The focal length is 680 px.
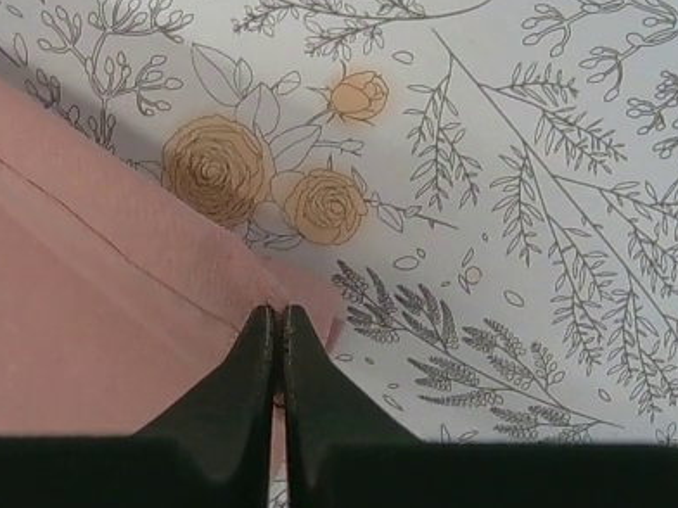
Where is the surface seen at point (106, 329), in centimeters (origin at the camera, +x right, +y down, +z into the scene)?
(-7.4, 2.4, 21.0)

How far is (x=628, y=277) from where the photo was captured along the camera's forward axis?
0.796 feet

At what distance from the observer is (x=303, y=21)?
230mm

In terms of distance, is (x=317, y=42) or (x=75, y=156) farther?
(x=317, y=42)

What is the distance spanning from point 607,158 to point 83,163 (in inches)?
6.74

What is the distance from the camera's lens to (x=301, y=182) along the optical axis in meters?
0.24

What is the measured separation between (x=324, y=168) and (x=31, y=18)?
0.381ft

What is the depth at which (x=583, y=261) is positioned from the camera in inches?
9.52

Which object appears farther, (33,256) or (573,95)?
(573,95)

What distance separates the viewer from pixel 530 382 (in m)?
0.25

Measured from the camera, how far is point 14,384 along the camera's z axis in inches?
8.38

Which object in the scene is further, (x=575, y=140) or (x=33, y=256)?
(x=575, y=140)

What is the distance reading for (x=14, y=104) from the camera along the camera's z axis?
0.19 metres

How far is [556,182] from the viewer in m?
0.24

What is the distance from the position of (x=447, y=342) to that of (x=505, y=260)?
36 millimetres

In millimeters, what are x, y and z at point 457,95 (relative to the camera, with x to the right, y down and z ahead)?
(40, -54, 234)

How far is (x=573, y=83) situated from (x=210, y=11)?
0.414 ft

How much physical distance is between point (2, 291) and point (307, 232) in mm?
102

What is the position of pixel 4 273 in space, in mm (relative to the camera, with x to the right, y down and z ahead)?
(-105, 6, 206)

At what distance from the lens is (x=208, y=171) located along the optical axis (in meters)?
0.24

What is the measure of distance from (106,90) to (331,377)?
170 mm
